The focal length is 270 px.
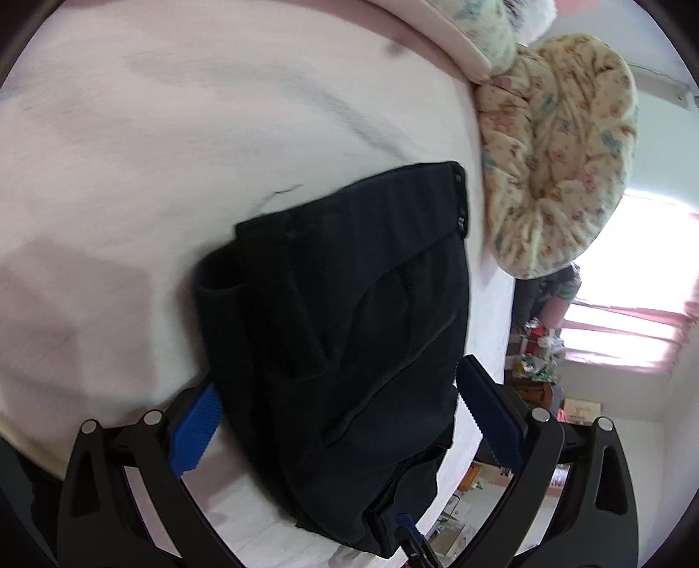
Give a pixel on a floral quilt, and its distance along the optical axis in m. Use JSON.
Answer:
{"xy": [564, 161], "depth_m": 0.307}

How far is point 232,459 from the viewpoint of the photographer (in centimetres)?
10.7

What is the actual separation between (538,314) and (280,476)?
1885mm

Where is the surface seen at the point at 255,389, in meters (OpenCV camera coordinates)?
(-0.037, 0.041, 0.096)

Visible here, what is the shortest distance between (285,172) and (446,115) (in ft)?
0.81

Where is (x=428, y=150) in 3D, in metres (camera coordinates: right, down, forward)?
(0.075, -0.127, 0.222)

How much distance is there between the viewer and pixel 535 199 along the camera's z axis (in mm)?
374

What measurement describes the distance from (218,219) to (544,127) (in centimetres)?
50.7

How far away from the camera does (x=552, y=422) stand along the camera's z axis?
0.06 meters

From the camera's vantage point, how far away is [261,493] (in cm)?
12.4

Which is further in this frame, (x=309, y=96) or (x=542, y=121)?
(x=542, y=121)

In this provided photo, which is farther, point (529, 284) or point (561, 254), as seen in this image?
point (529, 284)

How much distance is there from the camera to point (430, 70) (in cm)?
21.2

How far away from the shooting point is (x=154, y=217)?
73 millimetres

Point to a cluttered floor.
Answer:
[453,535]

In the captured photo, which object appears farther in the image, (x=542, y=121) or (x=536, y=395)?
(x=536, y=395)

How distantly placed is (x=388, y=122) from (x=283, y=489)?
256 millimetres

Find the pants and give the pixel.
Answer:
[350,332]

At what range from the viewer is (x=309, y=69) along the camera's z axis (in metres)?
0.11

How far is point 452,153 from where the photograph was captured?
0.893ft
